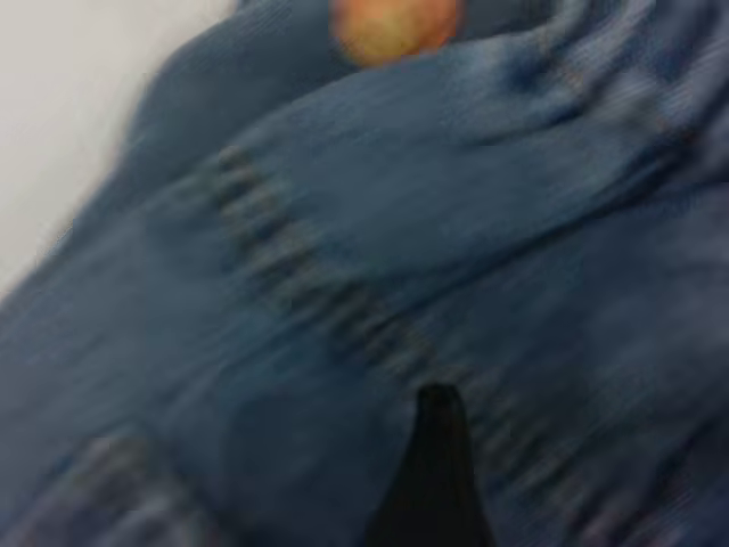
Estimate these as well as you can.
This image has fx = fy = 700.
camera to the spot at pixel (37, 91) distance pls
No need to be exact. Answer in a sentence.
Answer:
From where the picture was taken, the spot at pixel (37, 91) is about 19 centimeters away.
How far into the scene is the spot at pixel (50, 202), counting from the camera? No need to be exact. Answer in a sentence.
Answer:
Seen from the camera, the spot at pixel (50, 202) lies at a depth of 19 centimeters.
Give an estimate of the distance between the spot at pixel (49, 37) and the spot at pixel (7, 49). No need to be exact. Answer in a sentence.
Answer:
The straight-line distance between the spot at pixel (49, 37) and the spot at pixel (7, 49) is 1 centimeter.
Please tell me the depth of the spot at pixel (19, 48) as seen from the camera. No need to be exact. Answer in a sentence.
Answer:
From the lens, the spot at pixel (19, 48) is about 19 centimeters away.
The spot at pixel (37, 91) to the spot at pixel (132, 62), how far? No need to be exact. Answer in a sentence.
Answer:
The spot at pixel (37, 91) and the spot at pixel (132, 62) sit about 3 centimeters from each other.
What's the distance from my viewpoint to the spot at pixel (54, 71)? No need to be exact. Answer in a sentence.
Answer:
The depth of the spot at pixel (54, 71) is 19 centimeters.
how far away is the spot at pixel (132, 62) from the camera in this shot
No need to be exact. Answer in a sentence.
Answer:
The range from the camera to the spot at pixel (132, 62) is 19 centimeters.
